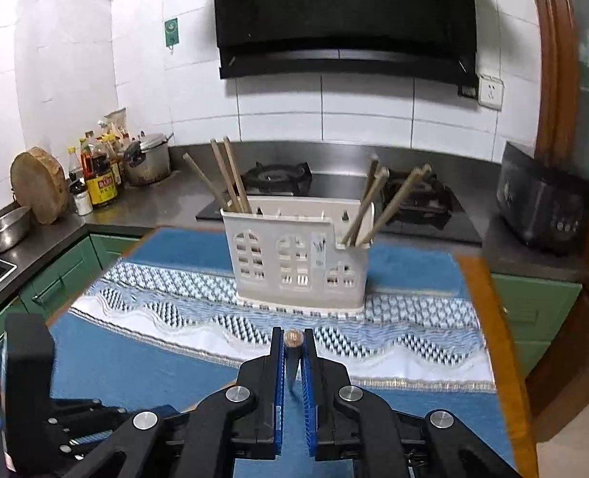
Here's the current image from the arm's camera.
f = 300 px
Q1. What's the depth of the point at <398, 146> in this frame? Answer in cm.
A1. 98.6 cm

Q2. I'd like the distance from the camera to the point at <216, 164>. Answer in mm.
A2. 1186 mm

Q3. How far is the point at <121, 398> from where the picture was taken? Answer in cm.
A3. 27.6 cm

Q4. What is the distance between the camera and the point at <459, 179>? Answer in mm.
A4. 967 mm

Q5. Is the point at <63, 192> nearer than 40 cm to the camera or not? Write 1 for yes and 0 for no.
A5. 0

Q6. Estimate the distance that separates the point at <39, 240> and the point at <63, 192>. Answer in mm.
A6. 189 mm

